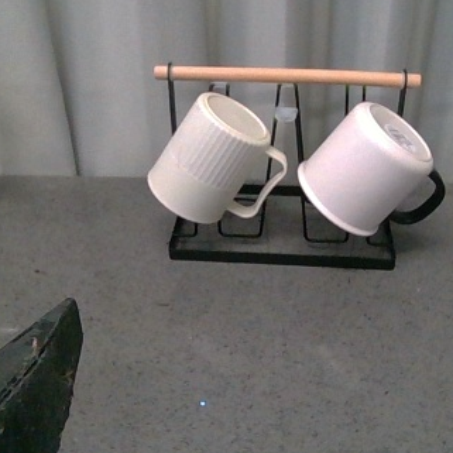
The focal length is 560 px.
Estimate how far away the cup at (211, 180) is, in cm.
51.4
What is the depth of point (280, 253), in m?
0.56
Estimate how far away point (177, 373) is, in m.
0.44
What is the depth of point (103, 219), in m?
0.63
